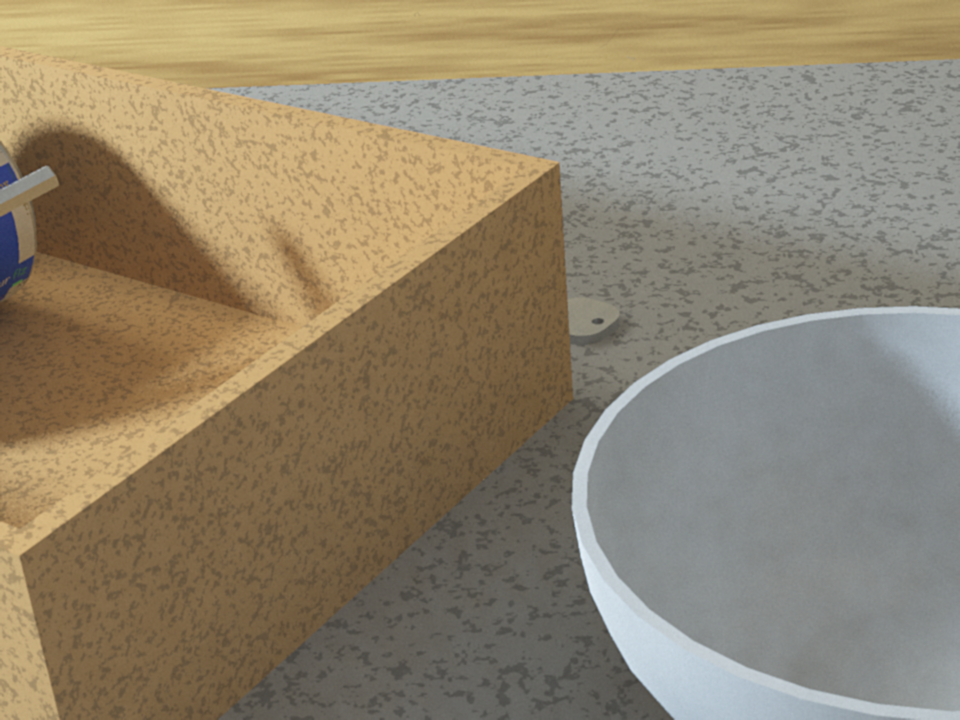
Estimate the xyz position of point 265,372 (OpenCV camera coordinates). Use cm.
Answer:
(-4.8, 0.3, 42.2)

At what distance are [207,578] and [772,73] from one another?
401mm

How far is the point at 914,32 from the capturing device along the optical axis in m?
0.976

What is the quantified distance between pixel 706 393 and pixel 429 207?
120mm

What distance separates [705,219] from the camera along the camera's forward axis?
0.637 meters

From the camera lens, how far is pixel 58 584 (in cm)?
37.9

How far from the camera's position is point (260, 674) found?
44.5 centimetres

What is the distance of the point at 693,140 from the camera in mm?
693

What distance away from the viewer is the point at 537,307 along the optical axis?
515 mm

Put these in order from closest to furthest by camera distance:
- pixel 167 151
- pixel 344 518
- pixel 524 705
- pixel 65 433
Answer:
pixel 524 705 → pixel 344 518 → pixel 65 433 → pixel 167 151

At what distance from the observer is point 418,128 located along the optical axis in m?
0.721

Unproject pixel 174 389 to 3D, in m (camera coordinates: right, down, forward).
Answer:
(-0.091, 0.009, 0.560)

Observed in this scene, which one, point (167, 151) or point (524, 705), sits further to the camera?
point (167, 151)

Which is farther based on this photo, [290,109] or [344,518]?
[290,109]

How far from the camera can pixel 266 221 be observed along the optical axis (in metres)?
0.574

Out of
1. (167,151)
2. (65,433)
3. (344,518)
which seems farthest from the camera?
(167,151)

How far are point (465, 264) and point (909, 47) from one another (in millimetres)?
567

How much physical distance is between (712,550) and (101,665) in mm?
144

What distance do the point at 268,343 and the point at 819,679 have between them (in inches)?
8.79

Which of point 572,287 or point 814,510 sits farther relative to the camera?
point 572,287

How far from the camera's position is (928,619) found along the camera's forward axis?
44.1 centimetres

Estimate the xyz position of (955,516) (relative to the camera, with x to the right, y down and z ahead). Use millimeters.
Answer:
(115, 38, 455)

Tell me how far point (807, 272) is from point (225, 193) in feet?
0.607
